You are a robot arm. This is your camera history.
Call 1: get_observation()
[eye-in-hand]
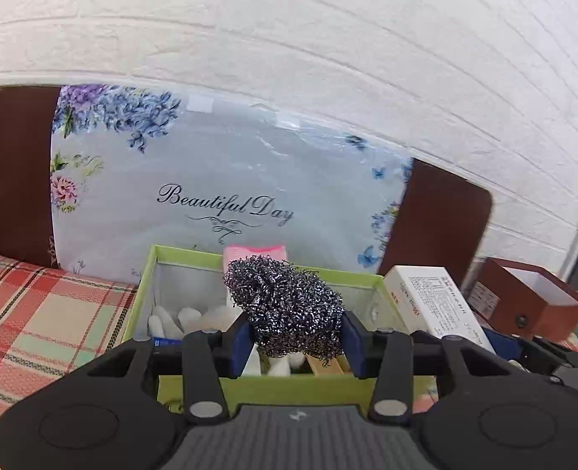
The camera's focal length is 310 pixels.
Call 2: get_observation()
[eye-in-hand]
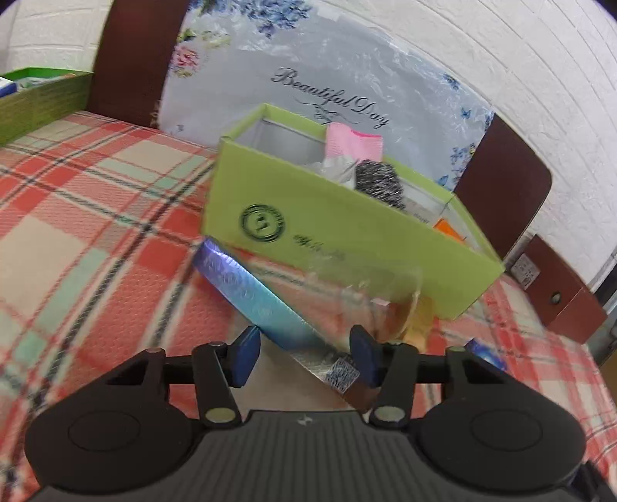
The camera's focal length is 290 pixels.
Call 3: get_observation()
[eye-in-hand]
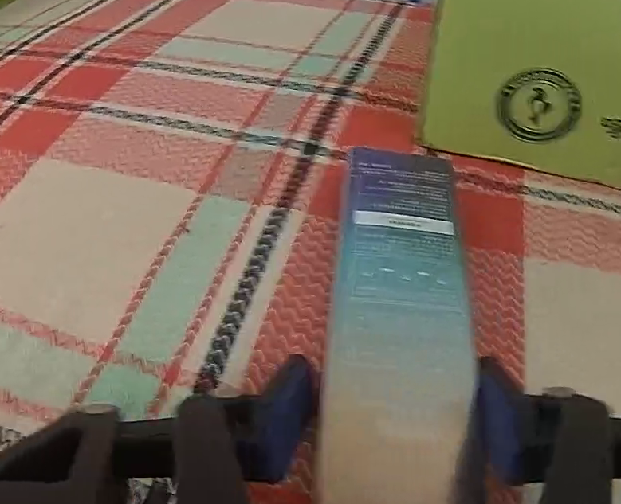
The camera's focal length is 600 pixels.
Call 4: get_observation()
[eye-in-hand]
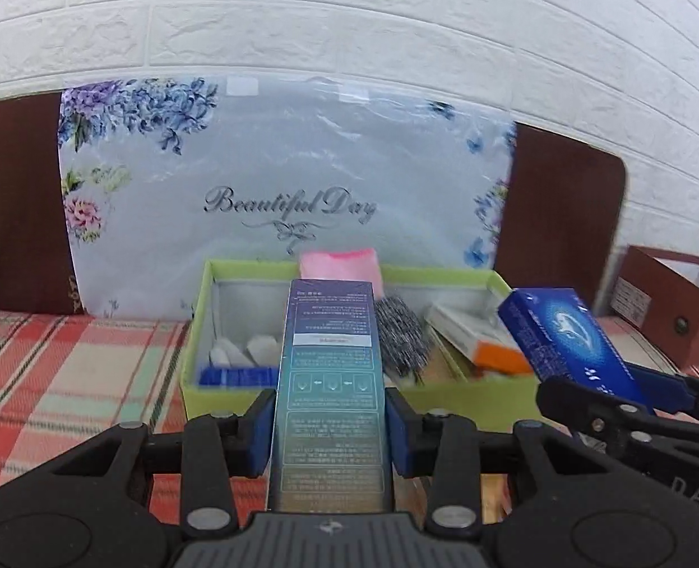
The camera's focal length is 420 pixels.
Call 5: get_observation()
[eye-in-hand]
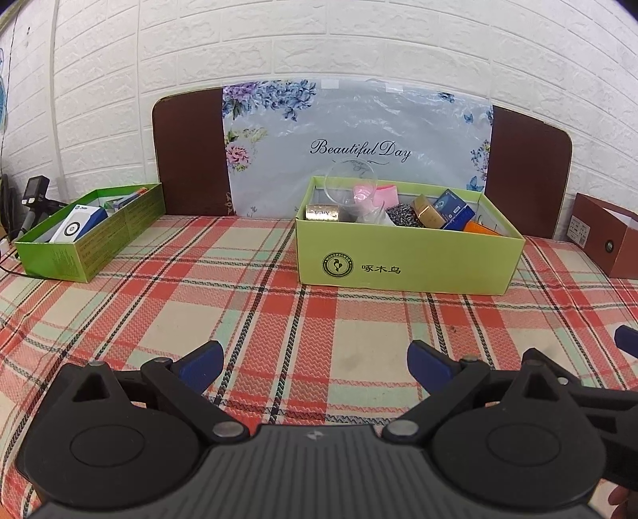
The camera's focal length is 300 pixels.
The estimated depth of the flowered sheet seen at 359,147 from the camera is 19 inches.
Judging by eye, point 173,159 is 21 inches from the camera.
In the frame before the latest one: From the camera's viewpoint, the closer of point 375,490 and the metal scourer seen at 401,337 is point 375,490.
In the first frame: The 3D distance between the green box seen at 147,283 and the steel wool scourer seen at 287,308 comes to 7 inches.
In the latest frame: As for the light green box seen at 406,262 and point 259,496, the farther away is the light green box seen at 406,262.
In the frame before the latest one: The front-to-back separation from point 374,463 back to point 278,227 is 12 inches.
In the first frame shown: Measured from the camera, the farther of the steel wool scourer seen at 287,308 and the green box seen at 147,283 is the green box.
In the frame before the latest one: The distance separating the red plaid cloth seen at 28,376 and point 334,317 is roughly 13 inches.
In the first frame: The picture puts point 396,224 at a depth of 18 inches.
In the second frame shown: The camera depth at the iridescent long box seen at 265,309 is 6 inches.
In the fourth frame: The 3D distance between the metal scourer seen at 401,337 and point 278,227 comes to 7 inches.
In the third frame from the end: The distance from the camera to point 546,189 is 9 inches.
